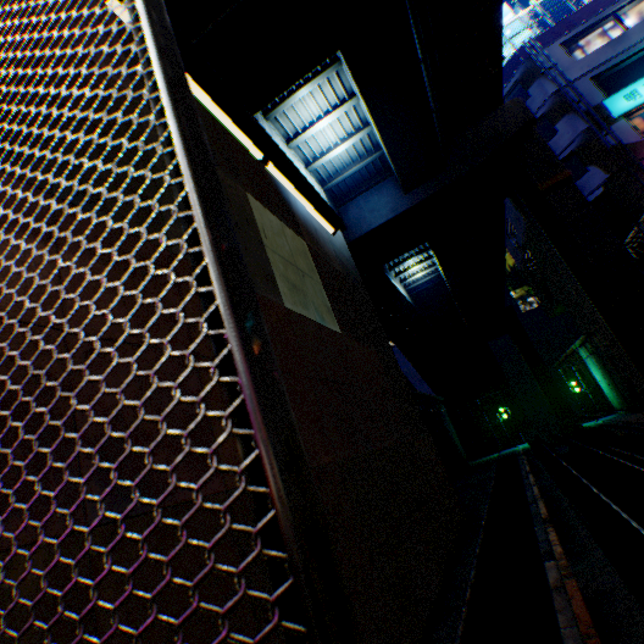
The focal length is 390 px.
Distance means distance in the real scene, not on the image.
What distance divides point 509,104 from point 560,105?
658 cm

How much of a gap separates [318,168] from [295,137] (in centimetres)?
252

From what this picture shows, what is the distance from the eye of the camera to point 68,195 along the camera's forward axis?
3844 mm

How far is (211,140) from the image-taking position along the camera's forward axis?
325 inches

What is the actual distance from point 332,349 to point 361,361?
6.65ft

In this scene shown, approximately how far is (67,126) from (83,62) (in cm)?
162

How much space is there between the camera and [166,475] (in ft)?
11.1

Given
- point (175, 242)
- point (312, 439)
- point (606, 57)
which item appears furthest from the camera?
point (606, 57)

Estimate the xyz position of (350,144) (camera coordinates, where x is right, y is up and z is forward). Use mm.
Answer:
(1204, 7677, 16933)

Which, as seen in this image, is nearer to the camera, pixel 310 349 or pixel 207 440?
pixel 207 440

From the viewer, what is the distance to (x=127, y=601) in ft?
8.60

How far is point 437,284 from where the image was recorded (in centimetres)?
3676

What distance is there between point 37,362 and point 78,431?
589 millimetres

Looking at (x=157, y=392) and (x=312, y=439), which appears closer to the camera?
(x=157, y=392)

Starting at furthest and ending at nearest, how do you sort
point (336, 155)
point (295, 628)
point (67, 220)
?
point (336, 155), point (67, 220), point (295, 628)

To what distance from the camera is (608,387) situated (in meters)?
31.7

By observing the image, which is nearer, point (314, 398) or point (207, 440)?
point (207, 440)

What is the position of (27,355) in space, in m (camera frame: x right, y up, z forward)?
(-2.15, -0.24, 2.76)

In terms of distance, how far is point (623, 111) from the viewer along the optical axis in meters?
20.8

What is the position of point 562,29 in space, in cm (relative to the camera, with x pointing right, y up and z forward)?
(1384, 1687, 2307)

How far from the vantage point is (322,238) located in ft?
45.0

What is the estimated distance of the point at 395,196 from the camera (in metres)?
19.6

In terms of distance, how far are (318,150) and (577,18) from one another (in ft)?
60.9
